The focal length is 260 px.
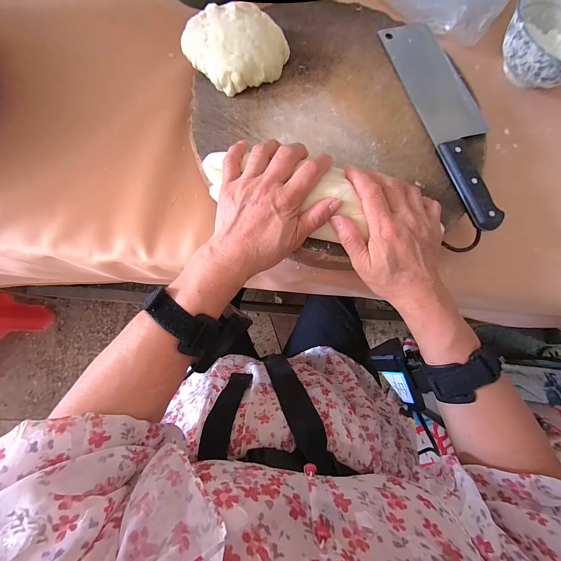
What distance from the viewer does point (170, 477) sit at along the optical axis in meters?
0.163

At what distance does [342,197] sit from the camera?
9.49 inches

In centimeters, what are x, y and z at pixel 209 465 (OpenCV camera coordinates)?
(-5.2, 13.7, 19.0)

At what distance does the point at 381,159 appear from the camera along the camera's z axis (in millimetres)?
302

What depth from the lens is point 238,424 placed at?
259mm

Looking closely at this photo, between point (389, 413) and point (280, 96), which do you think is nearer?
point (280, 96)

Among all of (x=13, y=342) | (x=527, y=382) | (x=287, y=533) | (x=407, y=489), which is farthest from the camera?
(x=13, y=342)

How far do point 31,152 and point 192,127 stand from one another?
192mm

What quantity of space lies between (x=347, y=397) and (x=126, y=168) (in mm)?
398

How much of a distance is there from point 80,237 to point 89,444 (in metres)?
0.221

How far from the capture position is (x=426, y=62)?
332mm

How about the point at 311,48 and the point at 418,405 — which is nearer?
the point at 418,405

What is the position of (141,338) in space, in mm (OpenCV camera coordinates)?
(-109, 45, 201)

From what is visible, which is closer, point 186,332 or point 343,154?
point 186,332

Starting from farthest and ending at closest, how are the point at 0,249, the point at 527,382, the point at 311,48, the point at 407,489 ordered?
the point at 527,382 > the point at 311,48 > the point at 0,249 > the point at 407,489

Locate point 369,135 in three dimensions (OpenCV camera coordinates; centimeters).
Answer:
(10.5, -17.3, 30.6)

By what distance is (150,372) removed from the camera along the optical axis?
19.7 centimetres

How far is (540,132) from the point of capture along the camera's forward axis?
383 millimetres

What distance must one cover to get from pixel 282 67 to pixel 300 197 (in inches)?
7.54

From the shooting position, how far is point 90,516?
13.7 centimetres

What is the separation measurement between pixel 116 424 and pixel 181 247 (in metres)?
0.182

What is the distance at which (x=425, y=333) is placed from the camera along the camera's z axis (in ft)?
0.781

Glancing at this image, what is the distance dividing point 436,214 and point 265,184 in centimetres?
17.2
